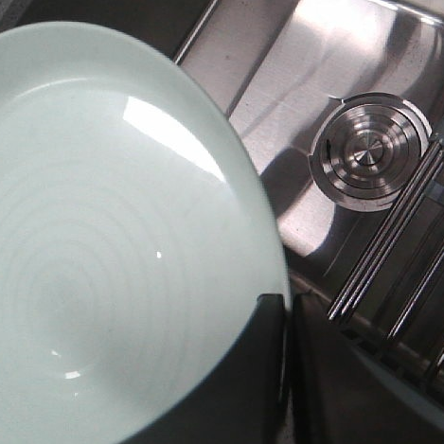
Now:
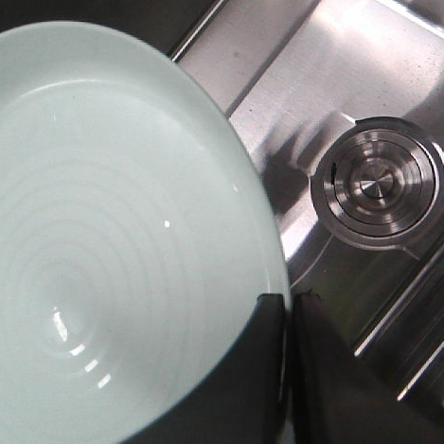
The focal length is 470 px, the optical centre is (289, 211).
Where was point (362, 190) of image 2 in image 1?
[356, 161]
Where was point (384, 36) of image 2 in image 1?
[359, 22]
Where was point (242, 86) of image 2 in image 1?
[237, 84]
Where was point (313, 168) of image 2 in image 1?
[312, 149]
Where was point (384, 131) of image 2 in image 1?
[369, 105]
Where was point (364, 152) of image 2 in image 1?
[354, 127]
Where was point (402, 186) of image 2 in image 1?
[391, 149]
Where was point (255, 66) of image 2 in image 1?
[246, 65]
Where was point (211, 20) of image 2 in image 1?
[202, 30]
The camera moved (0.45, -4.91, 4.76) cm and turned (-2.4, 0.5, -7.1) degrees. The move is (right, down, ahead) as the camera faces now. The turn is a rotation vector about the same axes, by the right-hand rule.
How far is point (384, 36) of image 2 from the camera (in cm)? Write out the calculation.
Match in image 1: (359, 22)
Lens distortion: small
Corrected for the turn = (359, 22) rotated by (2.4, -0.5, 7.1) degrees = (380, 9)
Shift in y = 9 − 36 = -27 px
Pixels from centre = 9 − 211 = -202 px
Depth = (focal length × move down − pixels from centre × move ahead) ÷ shift = (470 × (-4.91) − (-202) × 4.76) ÷ (-27) = (-2307.7 − (-961.52)) ÷ (-27) = -1346.18 ÷ (-27) = 49.9 cm
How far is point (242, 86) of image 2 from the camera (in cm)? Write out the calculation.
Match in image 1: (237, 84)
Lens distortion: small
Corrected for the turn = (237, 84) rotated by (2.4, -0.5, 7.1) degrees = (250, 57)
Shift in y = 57 − 86 = -29 px
Pixels from centre = 57 − 211 = -154 px
Depth = (focal length × move down − pixels from centre × move ahead) ÷ shift = (470 × (-4.91) − (-154) × 4.76) ÷ (-29) = (-2307.7 − (-733.04)) ÷ (-29) = -1574.66 ÷ (-29) = 54.3 cm
